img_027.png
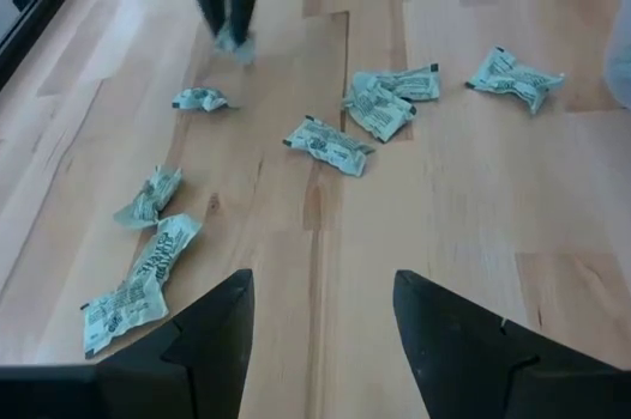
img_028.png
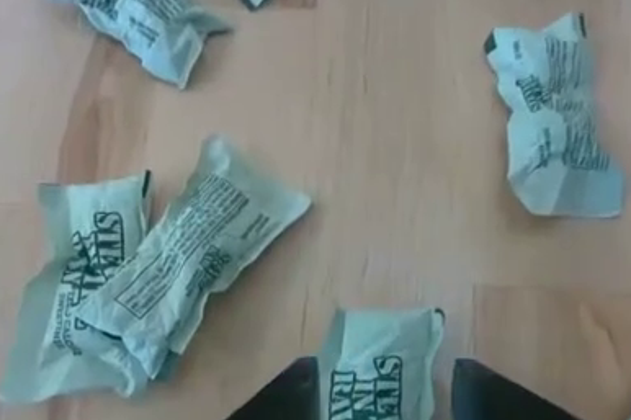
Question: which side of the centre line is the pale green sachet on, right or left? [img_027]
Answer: Right.

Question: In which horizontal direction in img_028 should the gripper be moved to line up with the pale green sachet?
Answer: Left.

